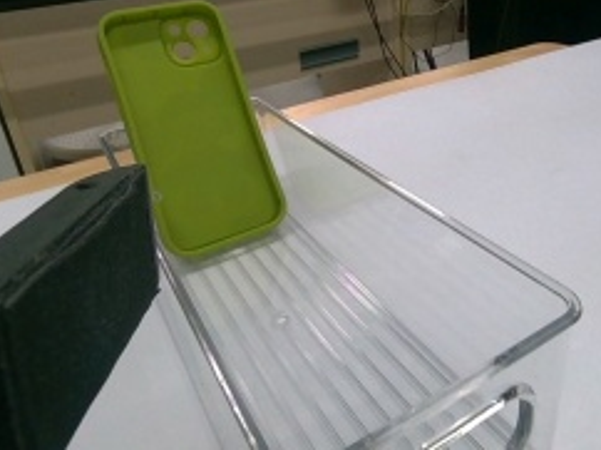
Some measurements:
Question: What's the actual width across the green case in centimetres? A rough figure will do.
Answer: 7

Question: How much length does the green case have in centimetres? A rough figure will do.
Answer: 15

